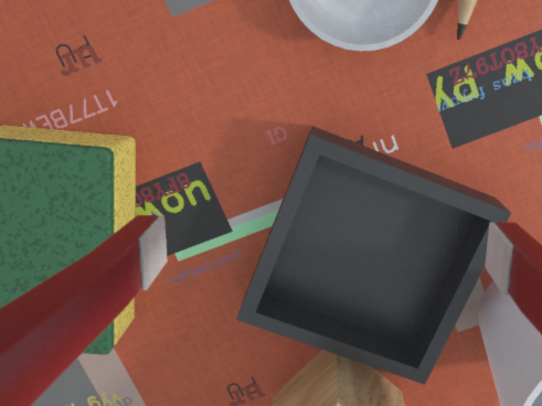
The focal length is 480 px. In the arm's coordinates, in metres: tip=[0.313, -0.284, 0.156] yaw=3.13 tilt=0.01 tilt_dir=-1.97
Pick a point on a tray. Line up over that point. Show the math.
Tray: pixel (370, 257)
Going straight down, the gripper lands at: (328, 148)
Gap right in the image ≈ 0.026 m
Gap up in the image ≈ -0.070 m
Image right, in the arm's axes = (cos(yaw), sin(yaw)) = (cos(3.13), sin(3.13)) = (-1.000, 0.012)
Image up, in the arm's axes = (-sin(yaw), cos(yaw)) = (-0.012, -1.000)
Move = gap right × image right + gap up × image up = 0.026 × (-1.000, 0.012) + (-0.070) × (-0.012, -1.000) = (-0.025, 0.070) m
Goal = tip + move = (0.313, -0.284) + (-0.025, 0.070) = (0.288, -0.214) m
Distance to move = √((-0.025)² + 0.070²) = 0.074 m
Lined up to begin with (within 0.02 m)? 0.074 ≥ 0.02, so no
